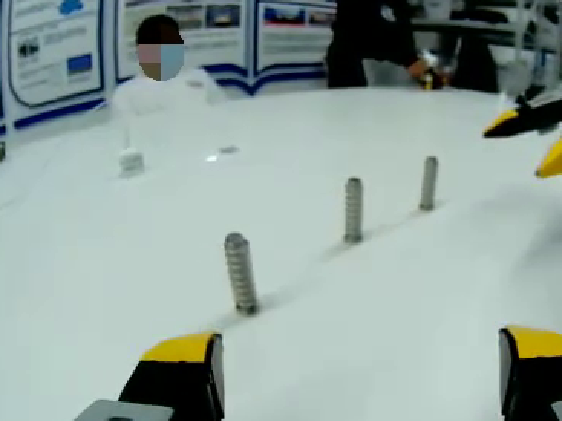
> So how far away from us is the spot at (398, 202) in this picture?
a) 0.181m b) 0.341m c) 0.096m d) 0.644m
b
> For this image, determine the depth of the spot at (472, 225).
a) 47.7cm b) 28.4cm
b
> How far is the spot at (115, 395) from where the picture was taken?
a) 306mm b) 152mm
b
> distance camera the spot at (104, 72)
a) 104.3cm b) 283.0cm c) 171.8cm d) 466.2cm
c
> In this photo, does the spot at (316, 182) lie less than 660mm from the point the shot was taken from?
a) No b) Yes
b
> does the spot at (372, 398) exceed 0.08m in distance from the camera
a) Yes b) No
a
